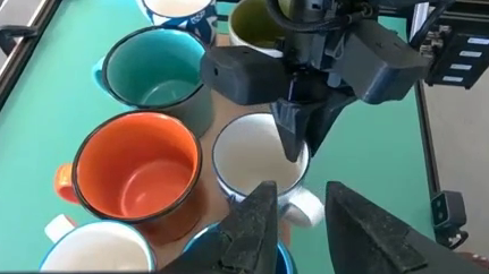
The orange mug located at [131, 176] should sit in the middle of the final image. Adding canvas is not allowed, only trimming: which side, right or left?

right

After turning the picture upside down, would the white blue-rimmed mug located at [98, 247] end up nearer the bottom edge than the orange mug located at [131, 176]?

no

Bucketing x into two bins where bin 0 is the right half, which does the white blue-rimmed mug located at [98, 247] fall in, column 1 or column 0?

column 1

